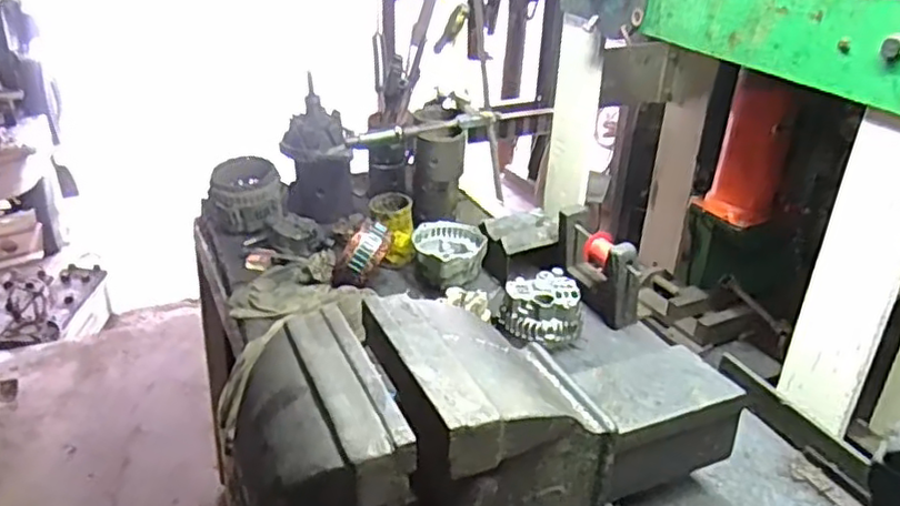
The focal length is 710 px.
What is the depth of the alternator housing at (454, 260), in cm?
122.7
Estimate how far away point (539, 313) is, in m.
1.042
